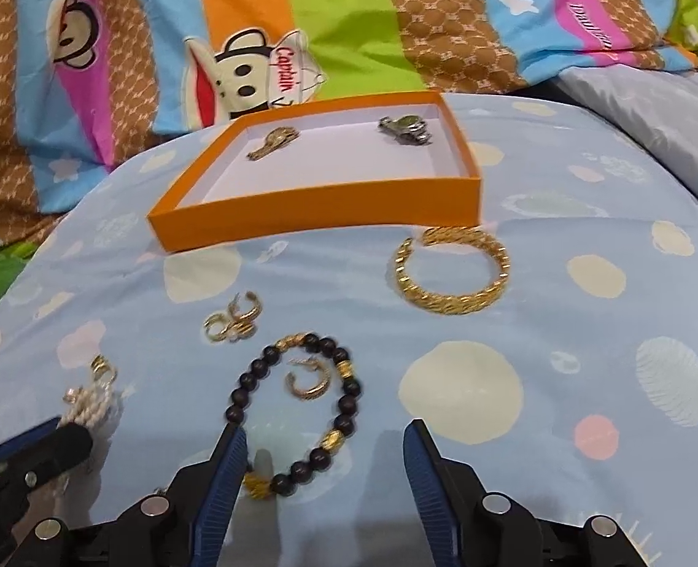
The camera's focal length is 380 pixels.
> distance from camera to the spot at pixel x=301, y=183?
I'd estimate 0.288m.
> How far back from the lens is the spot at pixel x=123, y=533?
The spot at pixel x=123, y=533 sits about 0.055m away.
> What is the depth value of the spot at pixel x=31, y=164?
0.473m from the camera.
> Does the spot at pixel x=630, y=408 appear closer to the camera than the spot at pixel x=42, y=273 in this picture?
Yes
